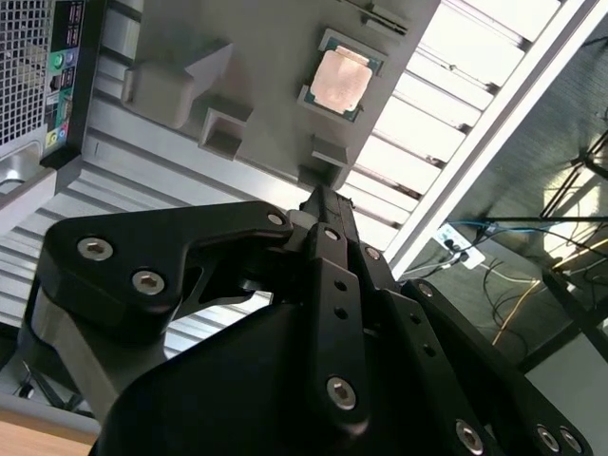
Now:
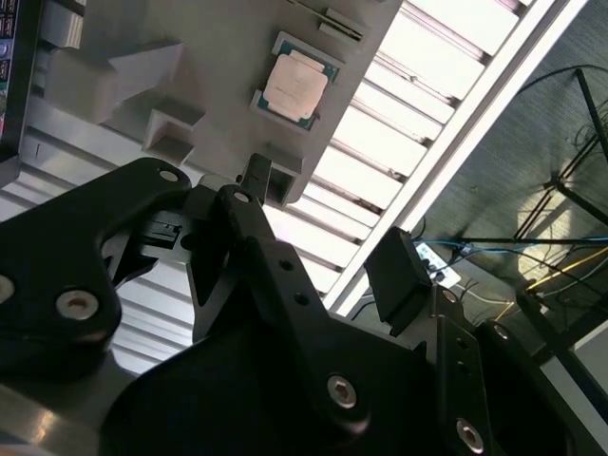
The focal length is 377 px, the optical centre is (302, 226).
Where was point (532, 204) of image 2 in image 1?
[559, 182]
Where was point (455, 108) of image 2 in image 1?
[494, 95]
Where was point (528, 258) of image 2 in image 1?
[555, 236]
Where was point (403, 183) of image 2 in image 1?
[441, 169]
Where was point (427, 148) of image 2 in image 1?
[466, 134]
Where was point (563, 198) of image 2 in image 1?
[592, 174]
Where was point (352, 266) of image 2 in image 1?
[391, 249]
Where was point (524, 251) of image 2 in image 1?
[551, 229]
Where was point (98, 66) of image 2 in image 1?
[180, 77]
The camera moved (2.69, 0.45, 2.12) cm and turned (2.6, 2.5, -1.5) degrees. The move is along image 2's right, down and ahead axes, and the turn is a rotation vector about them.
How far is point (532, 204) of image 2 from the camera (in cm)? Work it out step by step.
In image 1: (559, 182)
Lens distortion: small
Corrected for the turn = (559, 182) rotated by (-2.6, -2.5, 1.5) degrees = (535, 207)
Parallax in x = 535 - 532 = 3 px, too small to triangulate
Estimated depth ~ 128.1 cm
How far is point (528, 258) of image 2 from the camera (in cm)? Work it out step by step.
In image 1: (555, 236)
Lens distortion: small
Corrected for the turn = (555, 236) rotated by (-2.6, -2.5, 1.5) degrees = (532, 259)
Parallax in x = 532 - 528 = 4 px, too small to triangulate
Estimated depth ~ 137.4 cm
